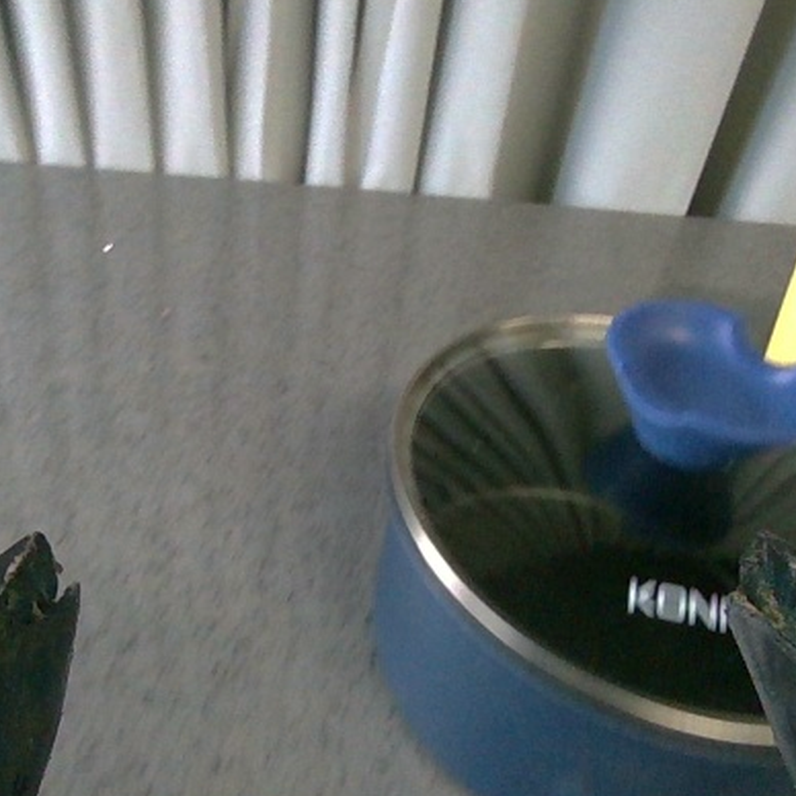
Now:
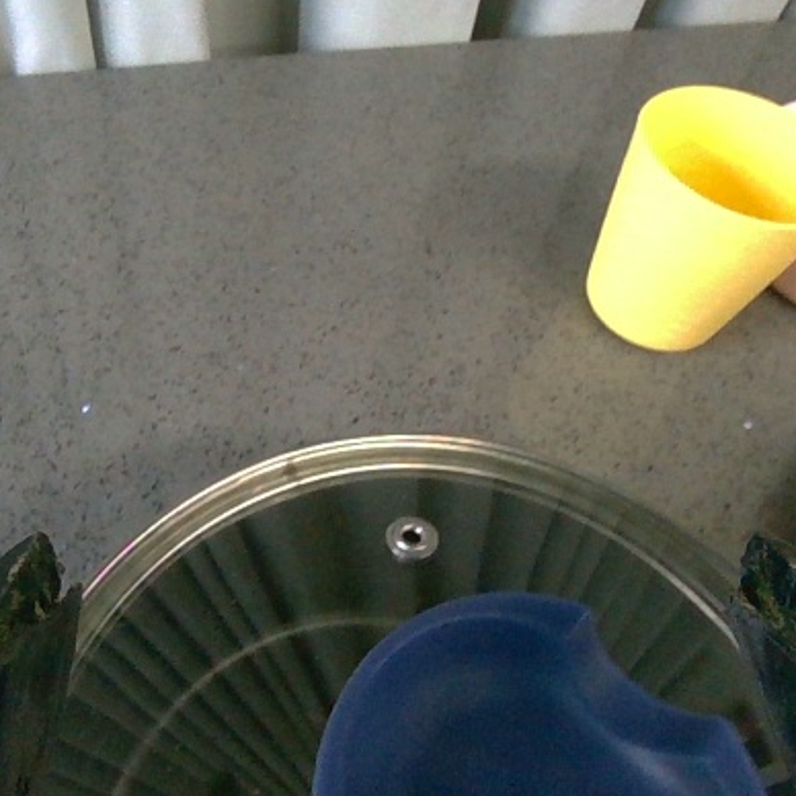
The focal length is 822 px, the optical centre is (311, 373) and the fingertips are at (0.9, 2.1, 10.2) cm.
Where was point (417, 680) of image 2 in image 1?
[641, 330]
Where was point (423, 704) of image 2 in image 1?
[655, 341]
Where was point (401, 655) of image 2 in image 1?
[629, 317]
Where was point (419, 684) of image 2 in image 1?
[642, 331]
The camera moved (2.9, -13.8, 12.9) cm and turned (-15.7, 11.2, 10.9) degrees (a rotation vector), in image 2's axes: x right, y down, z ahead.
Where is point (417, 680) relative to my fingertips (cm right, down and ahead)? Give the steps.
In image 1: (641, 330)
Lens distortion: small
Corrected for the turn = (641, 330) rotated by (15.7, -11.2, -10.9) degrees = (445, 56)
Parallax in y = 56 - 680 = -624 px
Pixels from centre = 56 - 373 = -317 px
Depth = (focal length * move down - pixels from centre * move ahead) / parallax = (822 * (-13.8) - (-317) * 12.9) / (-624) = (-11343.6 - (-4089.3)) / (-624) = -7254.3 / (-624) = 11.6 cm
Right of the camera = (x - centre x) * depth / focal length = (417 - 311) * 11.6 / 822 = 1.5 cm
Down from the camera = (y - centre y) * depth / focal length = (680 - 373) * 11.6 / 822 = 4.3 cm
Offset = (right, down, depth) - fingertips = (1.5, 4.3, 11.6) - (0.9, 2.1, 10.2) = (0.6, 2.2, 1.4) cm
Would the fingertips close on that exact spot? no
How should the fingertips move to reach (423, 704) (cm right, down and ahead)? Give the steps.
In image 1: (655, 341)
Lens distortion: small
Corrected for the turn = (655, 341) rotated by (15.7, -11.2, -10.9) degrees = (459, 66)
Parallax in y = 66 - 704 = -638 px
Pixels from centre = 66 - 373 = -307 px
Depth = (focal length * move down - pixels from centre * move ahead) / parallax = (822 * (-13.8) - (-307) * 12.9) / (-638) = (-11343.6 - (-3960.3)) / (-638) = -7383.3 / (-638) = 11.6 cm
Right of the camera = (x - centre x) * depth / focal length = (423 - 311) * 11.6 / 822 = 1.6 cm
Down from the camera = (y - centre y) * depth / focal length = (704 - 373) * 11.6 / 822 = 4.7 cm
Offset = (right, down, depth) - fingertips = (1.6, 4.7, 11.6) - (0.9, 2.1, 10.2) = (0.7, 2.6, 1.4) cm
Would the fingertips close on that exact spot? no
